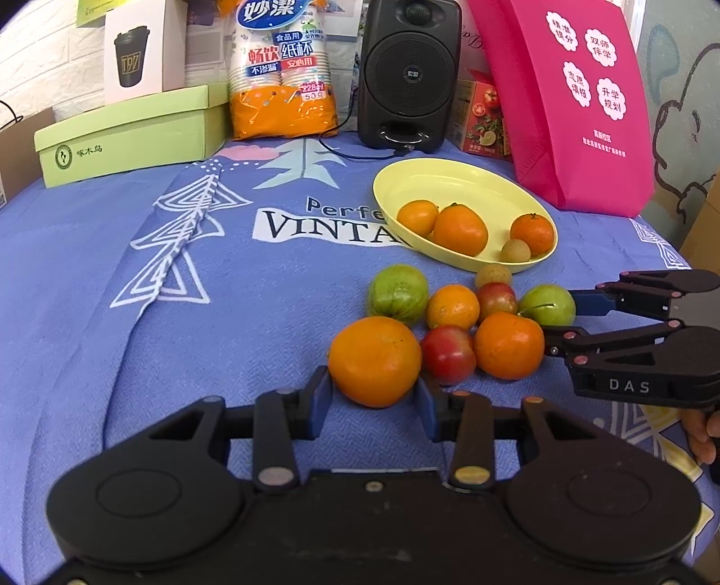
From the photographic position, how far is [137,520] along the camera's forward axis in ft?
0.128

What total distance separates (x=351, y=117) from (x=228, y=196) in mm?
288

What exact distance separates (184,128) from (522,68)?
41.5 centimetres

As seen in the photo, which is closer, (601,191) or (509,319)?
(509,319)

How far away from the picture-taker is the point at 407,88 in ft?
1.198

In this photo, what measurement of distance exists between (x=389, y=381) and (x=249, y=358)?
3.03 inches

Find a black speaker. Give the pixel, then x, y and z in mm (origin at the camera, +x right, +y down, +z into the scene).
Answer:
[410,72], at (47, -281, 351)

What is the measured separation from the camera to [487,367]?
167 mm

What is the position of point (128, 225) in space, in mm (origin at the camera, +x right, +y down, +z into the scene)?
(-215, -64, 234)

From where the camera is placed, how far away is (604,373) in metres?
0.124

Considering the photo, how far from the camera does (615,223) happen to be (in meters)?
0.385

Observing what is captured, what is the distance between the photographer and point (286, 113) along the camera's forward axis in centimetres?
38.5

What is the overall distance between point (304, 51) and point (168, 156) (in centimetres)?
22.2

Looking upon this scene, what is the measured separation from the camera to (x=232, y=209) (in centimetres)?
26.7

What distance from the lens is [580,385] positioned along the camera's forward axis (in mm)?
137

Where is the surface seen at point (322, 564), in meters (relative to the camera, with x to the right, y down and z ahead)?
(-0.008, 0.041, 0.039)

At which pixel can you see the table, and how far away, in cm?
(90,278), 18.4 cm

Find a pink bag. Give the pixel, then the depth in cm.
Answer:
(580,103), 34.4 cm

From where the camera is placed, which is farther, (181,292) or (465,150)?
(465,150)

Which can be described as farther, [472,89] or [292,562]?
[472,89]
